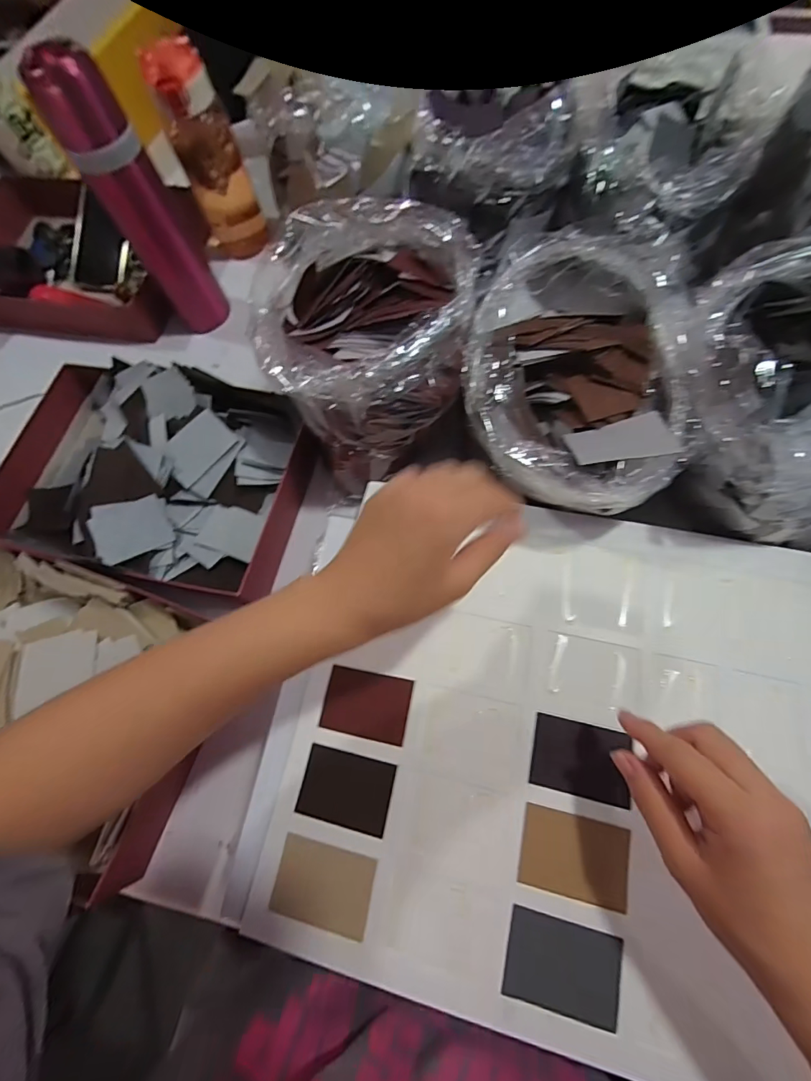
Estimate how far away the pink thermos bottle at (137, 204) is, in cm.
46.2
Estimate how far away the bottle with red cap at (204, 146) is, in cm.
53.7
